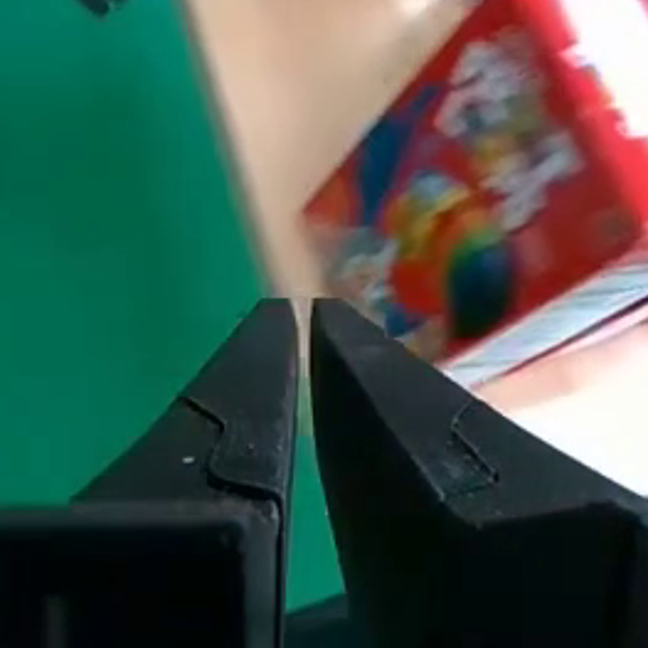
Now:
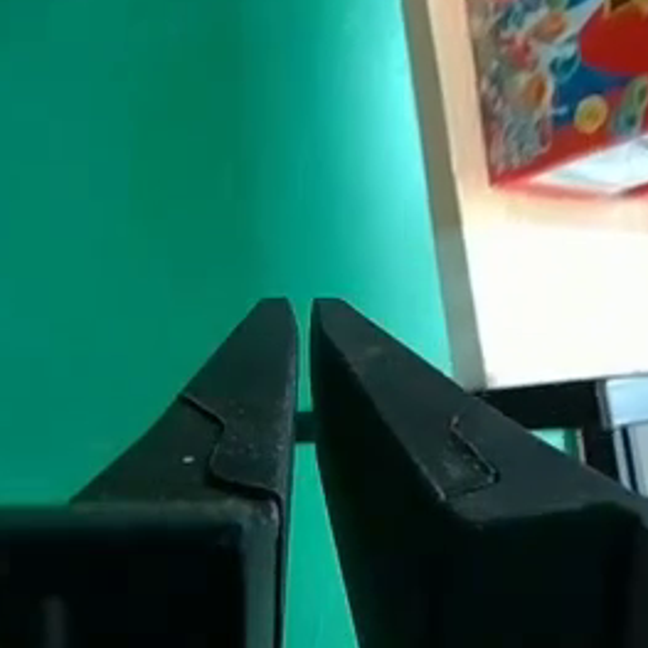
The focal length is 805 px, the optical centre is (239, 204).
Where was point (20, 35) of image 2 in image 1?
out of view
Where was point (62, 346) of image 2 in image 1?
hidden
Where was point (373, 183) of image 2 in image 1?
hidden
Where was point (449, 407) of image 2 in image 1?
on the gripper
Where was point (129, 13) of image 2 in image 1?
[68, 275]
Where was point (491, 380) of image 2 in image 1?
hidden
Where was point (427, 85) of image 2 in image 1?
hidden
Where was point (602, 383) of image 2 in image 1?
hidden
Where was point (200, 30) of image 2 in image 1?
[136, 271]
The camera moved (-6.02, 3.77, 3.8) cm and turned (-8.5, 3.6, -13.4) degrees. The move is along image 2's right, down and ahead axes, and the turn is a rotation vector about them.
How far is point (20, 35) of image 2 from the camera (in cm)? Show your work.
Match in image 1: out of view, so can't triangulate
Estimated depth: about 32.4 cm
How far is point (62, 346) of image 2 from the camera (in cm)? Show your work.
Match in image 1: hidden, so can't triangulate
Estimated depth: about 30.0 cm
